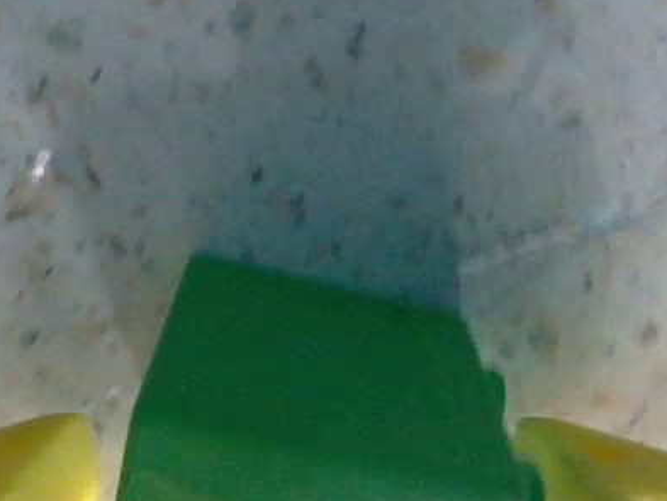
At what distance from the camera does the point at (630, 133) appear?
8.1 centimeters or so.
What is the depth value of the point at (126, 158)?
8.1 centimeters.
What's the straight distance from the point at (504, 291) over to the point at (19, 80)?
6.8 centimeters
How far from the camera would you say the point at (538, 277) is?
Somewhere near 9.0 centimeters.
